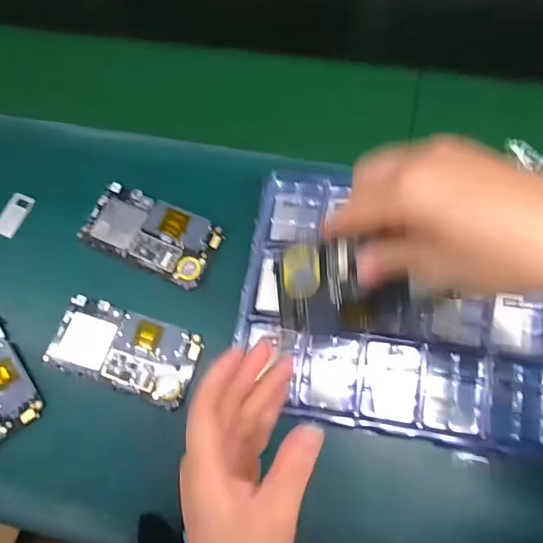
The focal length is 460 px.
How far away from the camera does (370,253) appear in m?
0.245

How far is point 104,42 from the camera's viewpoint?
69.5 centimetres

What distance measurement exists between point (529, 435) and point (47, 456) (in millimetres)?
374

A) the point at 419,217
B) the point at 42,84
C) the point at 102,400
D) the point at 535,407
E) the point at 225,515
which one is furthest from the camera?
the point at 42,84

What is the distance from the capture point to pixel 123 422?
37.0 cm

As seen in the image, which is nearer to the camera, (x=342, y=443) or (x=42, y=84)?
(x=342, y=443)

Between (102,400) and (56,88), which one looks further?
(56,88)

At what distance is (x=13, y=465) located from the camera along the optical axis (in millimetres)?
370

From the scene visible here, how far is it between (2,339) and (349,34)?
59.1 cm

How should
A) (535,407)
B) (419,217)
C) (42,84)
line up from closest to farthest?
(419,217), (535,407), (42,84)

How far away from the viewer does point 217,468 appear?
24.4 centimetres

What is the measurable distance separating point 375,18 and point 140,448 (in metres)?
0.616

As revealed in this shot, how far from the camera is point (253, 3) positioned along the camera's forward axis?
67.9 centimetres

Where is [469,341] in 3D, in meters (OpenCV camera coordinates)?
(0.154, 0.054, 0.354)

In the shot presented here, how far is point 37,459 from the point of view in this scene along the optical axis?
36.9 centimetres

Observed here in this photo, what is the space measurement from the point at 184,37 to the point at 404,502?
69.6cm

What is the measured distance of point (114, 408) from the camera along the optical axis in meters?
0.376

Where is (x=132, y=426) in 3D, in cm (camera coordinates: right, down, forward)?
(-11.2, 12.5, 36.7)

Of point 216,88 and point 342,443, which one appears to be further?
point 216,88

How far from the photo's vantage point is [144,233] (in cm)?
42.3

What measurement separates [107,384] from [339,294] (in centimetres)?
23.3

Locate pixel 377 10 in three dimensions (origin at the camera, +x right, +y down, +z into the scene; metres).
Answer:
(0.147, -0.361, 0.631)

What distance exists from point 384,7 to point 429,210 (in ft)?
1.843
